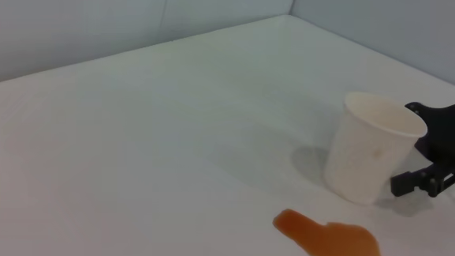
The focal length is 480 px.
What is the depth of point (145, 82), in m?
0.518
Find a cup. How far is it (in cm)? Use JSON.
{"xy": [377, 135], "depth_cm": 38.8}
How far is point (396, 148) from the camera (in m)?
0.390
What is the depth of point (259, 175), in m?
0.422
